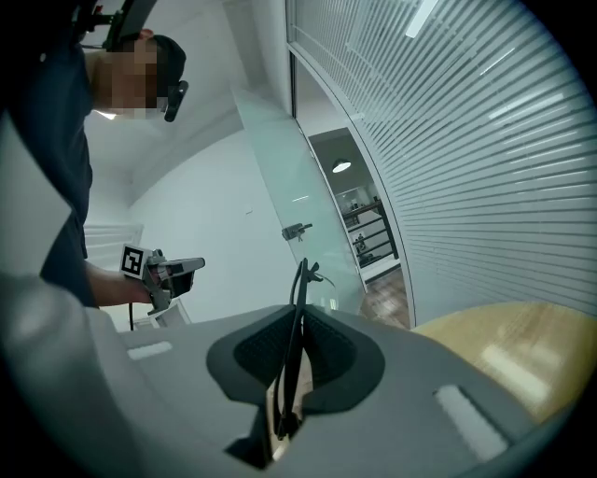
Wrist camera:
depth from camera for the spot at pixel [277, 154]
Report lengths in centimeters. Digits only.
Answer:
94.1
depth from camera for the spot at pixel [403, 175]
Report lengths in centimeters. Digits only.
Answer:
46.3
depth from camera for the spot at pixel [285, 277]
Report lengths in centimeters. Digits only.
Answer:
160.6
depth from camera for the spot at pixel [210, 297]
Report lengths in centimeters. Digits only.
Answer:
160.0
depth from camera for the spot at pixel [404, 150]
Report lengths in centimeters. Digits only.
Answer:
40.1
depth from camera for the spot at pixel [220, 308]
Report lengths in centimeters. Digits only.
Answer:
160.7
